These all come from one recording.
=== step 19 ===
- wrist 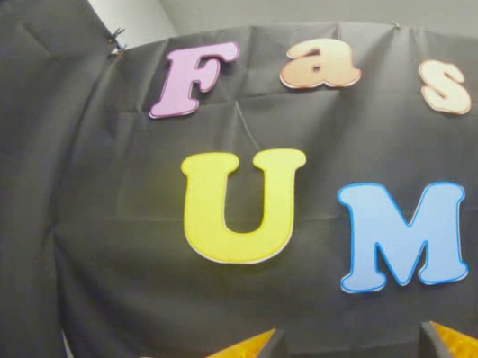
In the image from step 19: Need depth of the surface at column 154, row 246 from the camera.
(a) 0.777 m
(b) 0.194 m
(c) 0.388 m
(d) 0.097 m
a
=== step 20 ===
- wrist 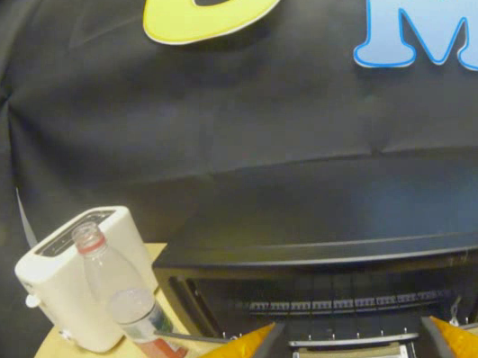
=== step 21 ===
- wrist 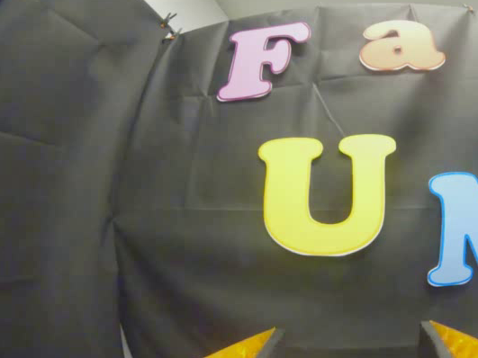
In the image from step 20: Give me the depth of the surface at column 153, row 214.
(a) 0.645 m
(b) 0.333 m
a
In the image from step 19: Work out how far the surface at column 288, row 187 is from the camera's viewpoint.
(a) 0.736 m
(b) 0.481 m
a
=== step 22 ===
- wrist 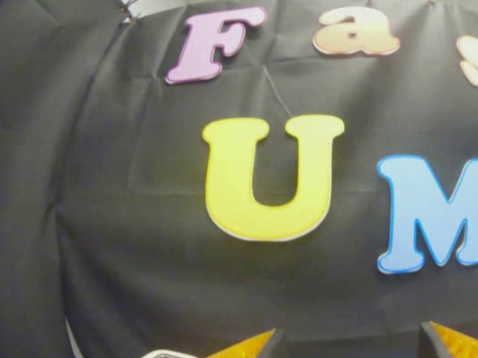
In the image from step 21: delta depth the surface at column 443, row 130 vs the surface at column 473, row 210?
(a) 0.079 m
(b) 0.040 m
a
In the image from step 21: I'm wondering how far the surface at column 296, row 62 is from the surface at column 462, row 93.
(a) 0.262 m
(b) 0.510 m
b
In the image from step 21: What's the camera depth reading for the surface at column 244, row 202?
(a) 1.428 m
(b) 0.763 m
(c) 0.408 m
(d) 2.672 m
b
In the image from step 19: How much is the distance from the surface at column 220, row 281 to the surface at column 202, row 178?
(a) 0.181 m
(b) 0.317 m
b
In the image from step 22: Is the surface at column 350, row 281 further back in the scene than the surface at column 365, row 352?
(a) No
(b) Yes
b
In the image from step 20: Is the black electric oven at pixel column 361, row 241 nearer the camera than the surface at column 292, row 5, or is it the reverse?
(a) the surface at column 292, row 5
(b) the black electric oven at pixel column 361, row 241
b
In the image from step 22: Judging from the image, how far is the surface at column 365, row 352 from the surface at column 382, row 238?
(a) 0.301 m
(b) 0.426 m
a
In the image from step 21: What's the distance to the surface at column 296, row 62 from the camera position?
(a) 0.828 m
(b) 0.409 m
a
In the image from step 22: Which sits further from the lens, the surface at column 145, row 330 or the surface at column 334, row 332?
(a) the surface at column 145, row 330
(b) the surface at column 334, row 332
a
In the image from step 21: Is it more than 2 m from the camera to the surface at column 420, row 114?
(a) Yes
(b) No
b
